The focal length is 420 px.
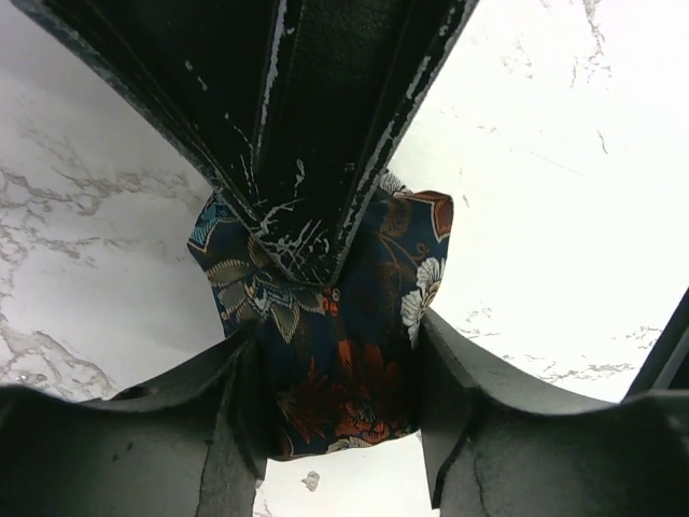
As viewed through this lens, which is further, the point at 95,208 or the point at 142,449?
the point at 95,208

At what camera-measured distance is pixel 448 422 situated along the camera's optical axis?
93 millimetres

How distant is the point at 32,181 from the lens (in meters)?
0.136

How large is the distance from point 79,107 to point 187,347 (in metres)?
0.091

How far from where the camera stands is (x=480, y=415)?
70mm

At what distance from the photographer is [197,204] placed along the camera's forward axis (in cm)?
14.7

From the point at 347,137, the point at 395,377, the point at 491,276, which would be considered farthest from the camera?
the point at 491,276

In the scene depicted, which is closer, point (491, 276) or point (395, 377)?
point (395, 377)

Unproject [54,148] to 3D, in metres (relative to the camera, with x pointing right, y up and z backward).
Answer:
(-0.096, 0.036, -0.135)

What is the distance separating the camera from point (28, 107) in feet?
0.426

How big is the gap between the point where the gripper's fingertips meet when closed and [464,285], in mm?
57

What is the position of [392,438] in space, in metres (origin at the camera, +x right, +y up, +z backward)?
(0.012, -0.052, -0.122)

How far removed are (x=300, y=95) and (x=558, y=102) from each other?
0.126 meters

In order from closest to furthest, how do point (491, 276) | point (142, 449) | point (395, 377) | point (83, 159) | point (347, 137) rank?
point (142, 449), point (347, 137), point (395, 377), point (83, 159), point (491, 276)

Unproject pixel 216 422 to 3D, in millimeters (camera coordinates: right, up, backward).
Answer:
(-24, -29, -75)

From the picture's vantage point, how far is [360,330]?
112 millimetres

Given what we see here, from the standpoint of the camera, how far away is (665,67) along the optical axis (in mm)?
163

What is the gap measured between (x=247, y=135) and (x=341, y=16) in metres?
0.028

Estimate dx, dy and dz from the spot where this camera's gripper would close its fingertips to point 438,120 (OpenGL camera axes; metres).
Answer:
(0.034, 0.070, -0.005)

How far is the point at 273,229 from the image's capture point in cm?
9.6

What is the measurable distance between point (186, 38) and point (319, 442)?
101 millimetres

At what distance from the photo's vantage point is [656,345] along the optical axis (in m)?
0.206

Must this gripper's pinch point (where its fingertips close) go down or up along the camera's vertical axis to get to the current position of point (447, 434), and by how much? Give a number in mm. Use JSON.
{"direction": "down", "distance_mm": 20}

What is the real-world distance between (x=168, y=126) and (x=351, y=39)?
36 mm

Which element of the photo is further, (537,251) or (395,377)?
(537,251)

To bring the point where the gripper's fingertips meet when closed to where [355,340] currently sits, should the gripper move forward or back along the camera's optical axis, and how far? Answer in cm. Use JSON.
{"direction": "back", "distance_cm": 3.8}
